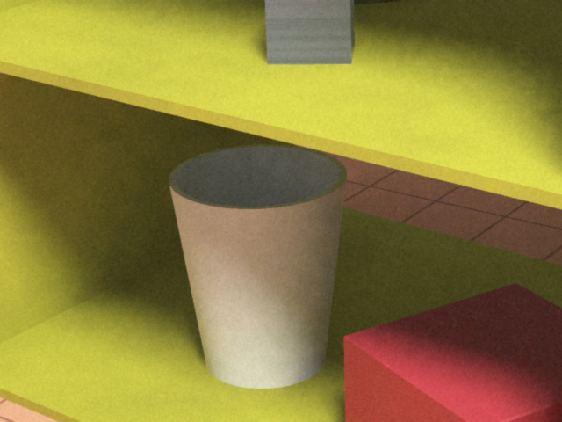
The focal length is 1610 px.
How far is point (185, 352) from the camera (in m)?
0.757
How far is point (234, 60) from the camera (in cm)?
64.7
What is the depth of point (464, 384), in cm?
61.2
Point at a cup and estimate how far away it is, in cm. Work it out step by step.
Position in the image: (261, 258)
Endpoints: (257, 144), (257, 388)
Size in pixels = 388 - 144 = 244 px
True size ≈ 11.3 cm
Depth = focal length · true size / size in pixels = 1610 · 11.3 / 244 = 74.6 cm
